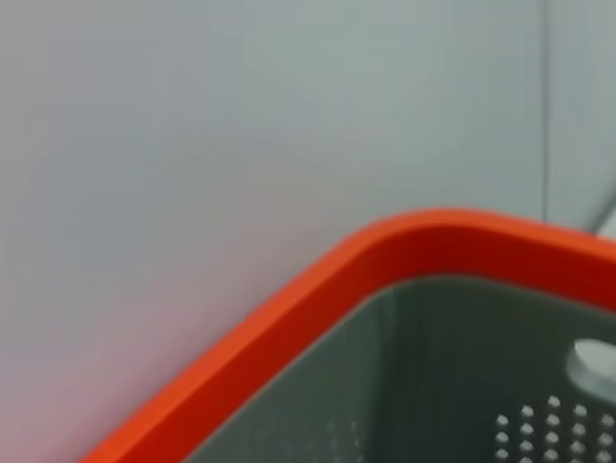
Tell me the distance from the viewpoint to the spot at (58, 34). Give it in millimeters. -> 236 mm.
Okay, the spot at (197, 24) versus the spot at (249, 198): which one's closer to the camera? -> The spot at (197, 24).
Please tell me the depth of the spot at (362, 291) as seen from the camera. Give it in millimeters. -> 335 mm.
